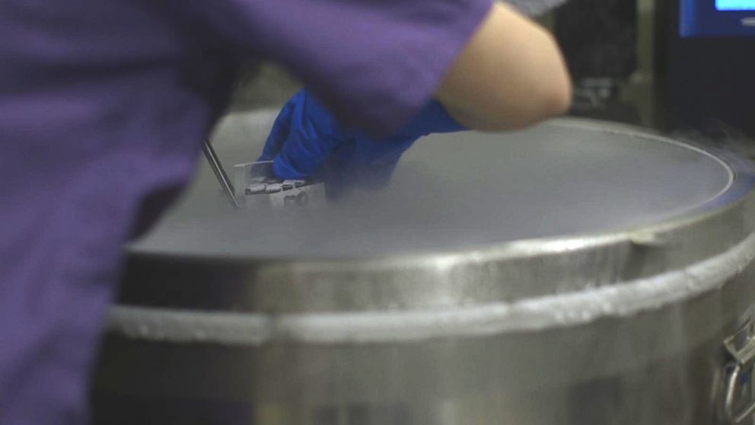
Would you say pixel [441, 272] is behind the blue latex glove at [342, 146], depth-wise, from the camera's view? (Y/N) N
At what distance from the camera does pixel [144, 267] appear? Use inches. 49.4 in
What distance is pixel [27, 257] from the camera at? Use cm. 109.2 cm
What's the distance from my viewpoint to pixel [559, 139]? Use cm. 182.5 cm
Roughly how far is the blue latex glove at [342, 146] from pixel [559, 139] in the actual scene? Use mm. 350 mm
